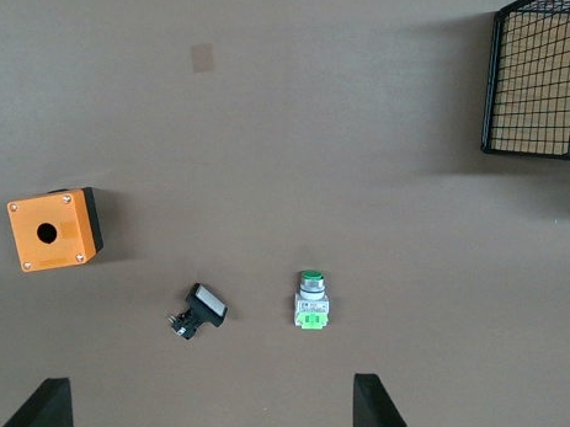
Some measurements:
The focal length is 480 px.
In this image, is the green-capped switch @ (310, 300) narrower than 23 millimetres? Reply YES or NO. NO
How long is the green-capped switch @ (310, 300) at its longest point in millimeters? Tell me briefly. 67 millimetres end to end.
